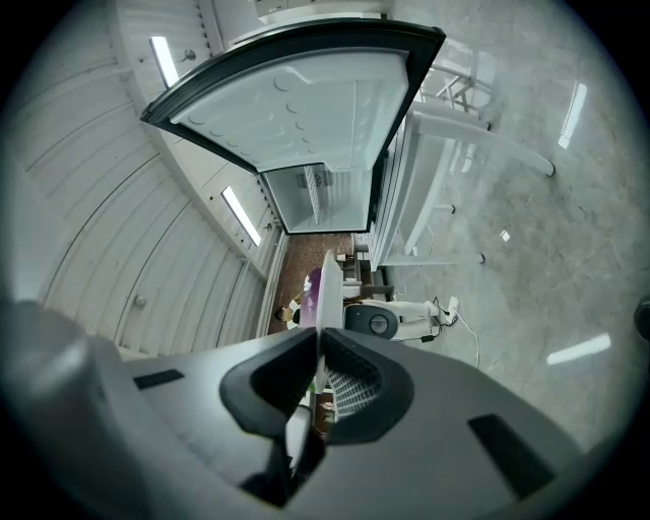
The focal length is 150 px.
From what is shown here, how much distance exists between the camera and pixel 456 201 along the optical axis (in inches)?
38.76

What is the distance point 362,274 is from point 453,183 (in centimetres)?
259.0

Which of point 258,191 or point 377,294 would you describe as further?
point 258,191

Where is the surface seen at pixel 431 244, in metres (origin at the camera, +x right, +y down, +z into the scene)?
(1.162, -0.132, 1.447)

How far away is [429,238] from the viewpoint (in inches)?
58.26

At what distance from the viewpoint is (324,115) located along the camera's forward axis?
0.243 meters

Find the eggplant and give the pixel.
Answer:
(312, 289)

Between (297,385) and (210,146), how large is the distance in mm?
472

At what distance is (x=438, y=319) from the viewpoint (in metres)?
1.262

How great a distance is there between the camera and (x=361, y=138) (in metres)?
0.332

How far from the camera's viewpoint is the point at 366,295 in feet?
9.837

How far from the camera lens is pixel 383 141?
28.3cm

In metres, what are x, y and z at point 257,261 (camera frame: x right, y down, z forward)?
(-1.495, 0.115, 3.350)

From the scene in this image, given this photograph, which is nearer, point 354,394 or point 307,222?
point 354,394

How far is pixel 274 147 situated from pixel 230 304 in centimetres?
279.4

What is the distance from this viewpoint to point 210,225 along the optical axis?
2.050 meters

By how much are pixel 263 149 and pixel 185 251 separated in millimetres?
2059

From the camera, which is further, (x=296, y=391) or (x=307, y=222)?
(x=307, y=222)
